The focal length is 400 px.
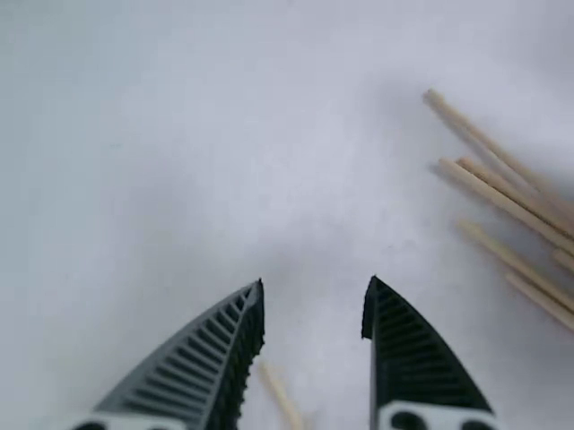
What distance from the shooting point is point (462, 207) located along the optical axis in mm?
207

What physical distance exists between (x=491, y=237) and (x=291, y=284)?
10.0 cm

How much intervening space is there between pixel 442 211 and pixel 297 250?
0.252ft

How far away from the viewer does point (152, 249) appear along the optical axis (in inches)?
8.73

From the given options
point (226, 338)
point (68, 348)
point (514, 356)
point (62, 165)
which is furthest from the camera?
point (62, 165)

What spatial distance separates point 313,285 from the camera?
200 millimetres

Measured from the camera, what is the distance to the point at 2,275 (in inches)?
9.00

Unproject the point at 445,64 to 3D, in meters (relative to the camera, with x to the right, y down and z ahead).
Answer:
(0.097, -0.092, 0.251)

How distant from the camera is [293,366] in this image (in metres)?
0.185

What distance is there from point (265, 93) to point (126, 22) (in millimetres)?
139

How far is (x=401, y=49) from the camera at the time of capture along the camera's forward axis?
0.261 metres

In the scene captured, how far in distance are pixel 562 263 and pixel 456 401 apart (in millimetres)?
142

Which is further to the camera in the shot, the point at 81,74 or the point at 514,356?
the point at 81,74

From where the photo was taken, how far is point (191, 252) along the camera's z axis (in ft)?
0.714

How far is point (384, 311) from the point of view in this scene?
0.374 feet

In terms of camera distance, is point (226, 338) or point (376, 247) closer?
point (226, 338)

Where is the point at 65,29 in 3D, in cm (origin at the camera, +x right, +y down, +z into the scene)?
(-17.6, -14.7, 32.0)

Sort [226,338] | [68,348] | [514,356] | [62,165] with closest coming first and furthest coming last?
1. [226,338]
2. [514,356]
3. [68,348]
4. [62,165]

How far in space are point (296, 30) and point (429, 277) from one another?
0.629 ft

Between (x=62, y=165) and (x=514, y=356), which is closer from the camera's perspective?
(x=514, y=356)

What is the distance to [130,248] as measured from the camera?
224mm

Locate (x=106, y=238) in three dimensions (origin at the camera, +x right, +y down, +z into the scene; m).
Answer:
(-0.102, 0.014, 0.229)

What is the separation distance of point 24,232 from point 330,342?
18.8cm
